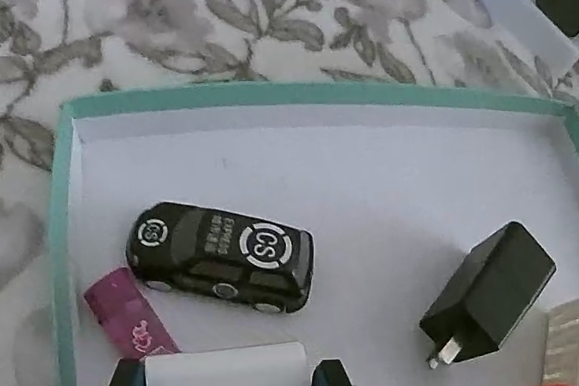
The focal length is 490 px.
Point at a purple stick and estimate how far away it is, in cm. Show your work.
Position in the image: (134, 319)
Opposite edges: (106, 335), (152, 307)
Size in pixels = √((152 - 106)² + (335 - 307)²) = 54 px
Physical size ≈ 2.0 cm
Distance from the camera = focal length × physical size / size in pixels = 490 × 2.0 / 54 = 18.1 cm
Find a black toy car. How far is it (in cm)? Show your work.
Position in the image: (224, 256)
Opposite edges: (128, 236), (312, 275)
Size in pixels = √((312 - 128)² + (275 - 236)²) = 188 px
Physical size ≈ 7.1 cm
Distance from the camera = focal length × physical size / size in pixels = 490 × 7.1 / 188 = 18.5 cm
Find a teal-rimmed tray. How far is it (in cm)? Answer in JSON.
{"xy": [63, 197], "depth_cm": 17.8}
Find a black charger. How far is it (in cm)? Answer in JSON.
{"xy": [492, 295], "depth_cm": 16.5}
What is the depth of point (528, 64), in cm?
28.5
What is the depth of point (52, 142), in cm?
21.5
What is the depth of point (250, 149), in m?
0.22
